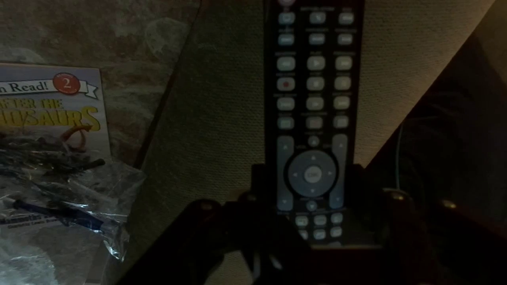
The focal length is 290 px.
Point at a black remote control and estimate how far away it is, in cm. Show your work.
Location: (312, 27)
Endpoints: (265, 122), (355, 122)
Apparent span = 355 − 265 = 90 px
Real span ≈ 4.6 cm
Distance from the camera = focal length × real span ÷ apparent span = 290 × 4.6 ÷ 90 = 14.8 cm
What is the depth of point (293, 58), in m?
0.138
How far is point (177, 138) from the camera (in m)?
0.296
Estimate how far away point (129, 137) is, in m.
0.384
